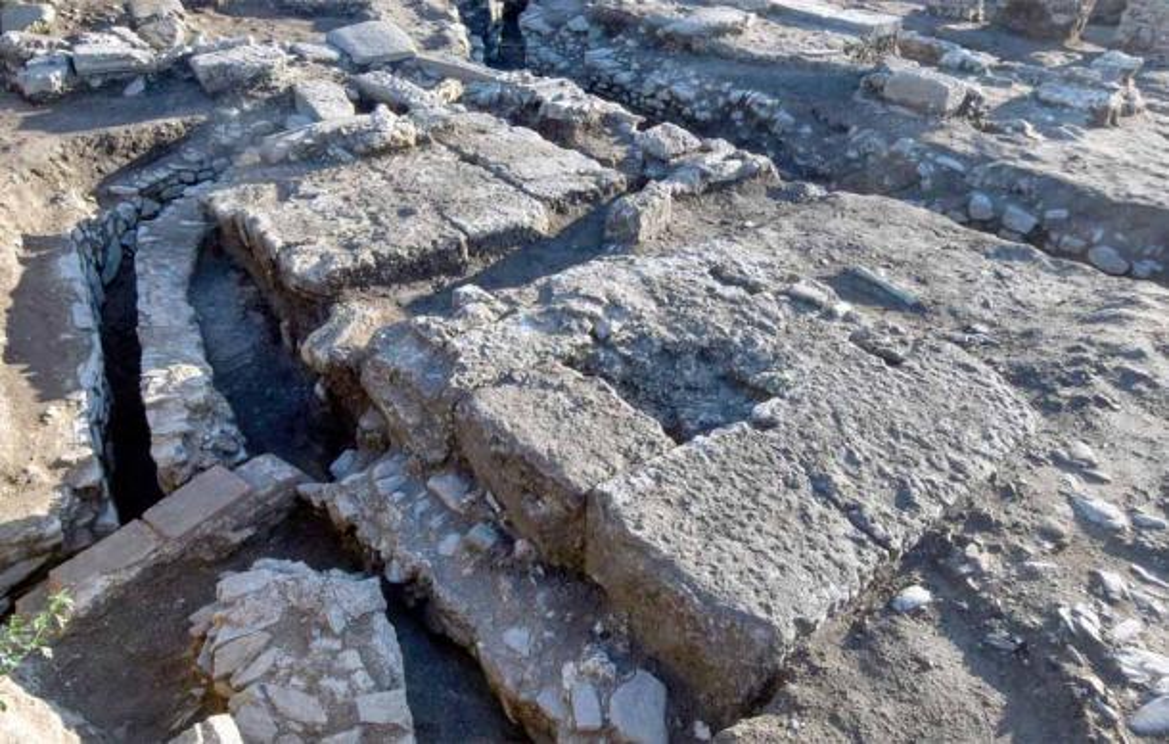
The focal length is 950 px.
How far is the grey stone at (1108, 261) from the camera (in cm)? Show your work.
Edges: (1088, 250), (1129, 269)
Real size ≈ 24.2 cm
Size in the image = √((1129 - 1088)² + (269 - 250)²) = 45 px
Distance = focal length · real size / size in the image = 950 · 24.2 / 45 = 510.9 cm
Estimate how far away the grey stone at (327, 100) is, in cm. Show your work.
Edges: (294, 103), (353, 103)
Real size ≈ 36.5 cm
Size in the image = 353 - 294 = 59 px
Distance = focal length · real size / size in the image = 950 · 36.5 / 59 = 587.7 cm
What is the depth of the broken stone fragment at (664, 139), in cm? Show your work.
Edges: (642, 152), (691, 132)
Real size ≈ 29.9 cm
Size in the image = √((691 - 642)² + (152 - 132)²) = 53 px
Distance = focal length · real size / size in the image = 950 · 29.9 / 53 = 535.9 cm
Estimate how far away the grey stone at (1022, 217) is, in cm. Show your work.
Edges: (1002, 212), (1034, 229)
Real size ≈ 20.5 cm
Size in the image = √((1034 - 1002)² + (229 - 212)²) = 36 px
Distance = focal length · real size / size in the image = 950 · 20.5 / 36 = 541.0 cm
